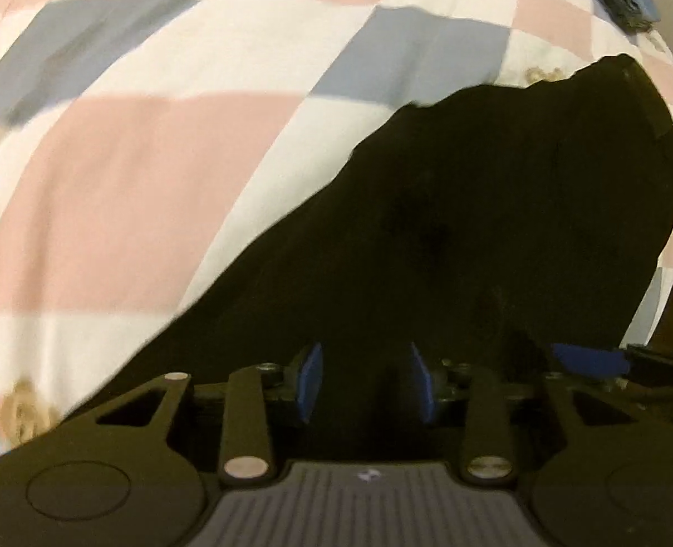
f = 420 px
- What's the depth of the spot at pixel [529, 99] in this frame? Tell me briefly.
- Roughly 26 cm from the viewpoint.
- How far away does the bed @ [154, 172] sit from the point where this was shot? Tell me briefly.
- Roughly 19 cm from the viewpoint.
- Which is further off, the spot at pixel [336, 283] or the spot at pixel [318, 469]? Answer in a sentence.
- The spot at pixel [336, 283] is farther.
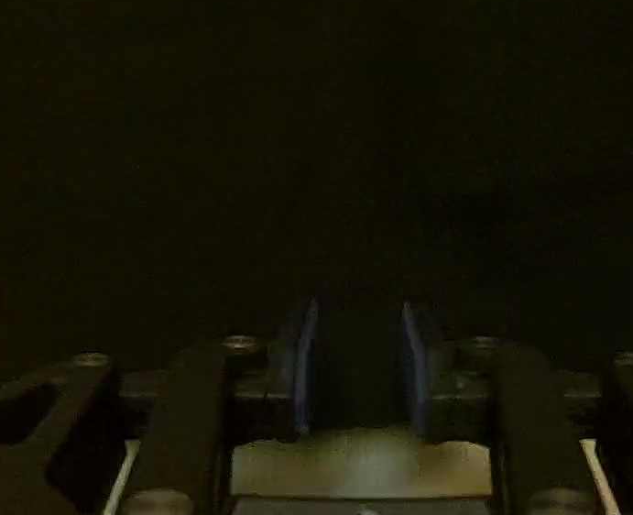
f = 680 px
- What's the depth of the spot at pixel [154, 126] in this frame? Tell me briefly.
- Roughly 23 cm from the viewpoint.
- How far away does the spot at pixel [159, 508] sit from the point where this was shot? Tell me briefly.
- Roughly 7 cm from the viewpoint.
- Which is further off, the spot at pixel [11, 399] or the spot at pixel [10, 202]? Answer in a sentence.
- The spot at pixel [10, 202] is farther.
